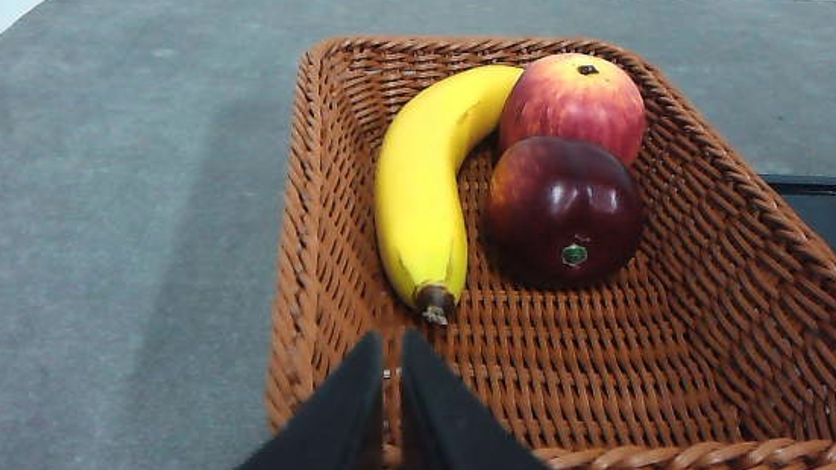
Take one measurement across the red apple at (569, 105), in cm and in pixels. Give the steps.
Real size ≈ 6.5 cm
Edges: (509, 98), (646, 115)
Size in pixels = √((646 - 509)² + (115 - 98)²) = 138 px
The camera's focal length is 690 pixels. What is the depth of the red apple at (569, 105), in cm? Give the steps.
Depth = focal length × real size / size in pixels = 690 × 6.5 / 138 = 32.5 cm
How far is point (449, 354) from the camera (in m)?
0.264
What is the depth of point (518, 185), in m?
0.279
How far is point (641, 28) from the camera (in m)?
0.620
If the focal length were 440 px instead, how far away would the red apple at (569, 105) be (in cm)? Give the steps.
Depth = focal length × real size / size in pixels = 440 × 6.5 / 138 = 20.7 cm
